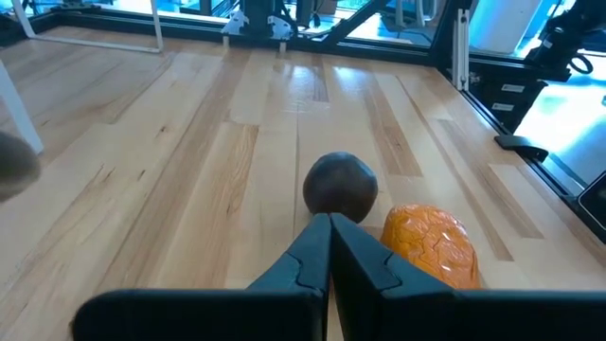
The image puts the surface at (120, 46) at a depth of 50.5 cm.
Measured from the camera, the surface at (343, 123) is 38.6 cm away.
Given the surface at (401, 74) and the surface at (211, 182), the farther one from the lens is the surface at (401, 74).
